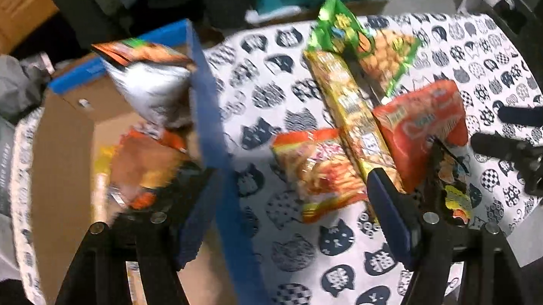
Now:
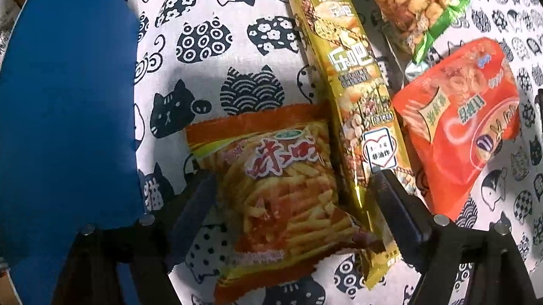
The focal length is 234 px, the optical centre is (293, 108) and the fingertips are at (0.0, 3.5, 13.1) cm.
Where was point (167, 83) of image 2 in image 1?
[251, 120]
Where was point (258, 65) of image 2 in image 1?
[301, 108]
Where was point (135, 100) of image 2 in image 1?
[225, 130]
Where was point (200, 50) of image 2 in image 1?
[268, 100]
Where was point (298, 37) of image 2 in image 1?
[320, 90]
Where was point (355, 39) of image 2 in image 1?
[351, 90]
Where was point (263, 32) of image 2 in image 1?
[300, 89]
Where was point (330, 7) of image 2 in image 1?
[336, 73]
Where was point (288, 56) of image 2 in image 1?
[316, 101]
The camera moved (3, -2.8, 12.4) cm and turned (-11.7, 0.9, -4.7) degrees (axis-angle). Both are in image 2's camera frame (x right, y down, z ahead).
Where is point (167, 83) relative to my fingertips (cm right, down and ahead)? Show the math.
In image 1: (251, 120)
Lens distortion: too large to triangulate
Estimated depth: about 13.6 cm
Right of the camera: about -8.2 cm
Down from the camera: about -1.6 cm
Offset = (right, down, depth) - fingertips = (-8.2, -1.6, 13.6) - (0.0, 3.5, 13.1) = (-8.2, -5.1, 0.5) cm
Between the fingers? no
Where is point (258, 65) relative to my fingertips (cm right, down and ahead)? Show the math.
In image 1: (301, 108)
Lens distortion: small
With the camera's turn undone = (301, 108) rotated by (11.7, -0.9, 4.7) degrees = (299, 60)
Parallax in x = 299 - 258 = 41 px
Pixels from centre = 299 - 293 = 6 px
Depth = (focal length * move right - pixels from centre * move ahead) / parallax = (234 * 3 - 6 * 12.4) / 41 = (702 - 74.4) / 41 = 627.6 / 41 = 15.3 cm
Right of the camera = (x - centre x) * depth / focal length = (258 - 293) * 15.3 / 234 = -2.3 cm
Down from the camera = (y - centre y) * depth / focal length = (65 - 108) * 15.3 / 234 = -2.8 cm
Offset = (right, down, depth) - fingertips = (-2.3, -2.8, 15.3) - (0.0, 3.5, 13.1) = (-2.3, -6.3, 2.2) cm
Between the fingers? no
